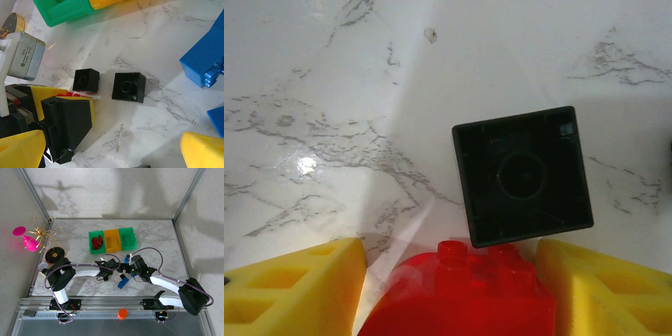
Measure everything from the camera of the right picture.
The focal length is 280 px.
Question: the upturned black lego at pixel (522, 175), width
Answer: 3.1 centimeters

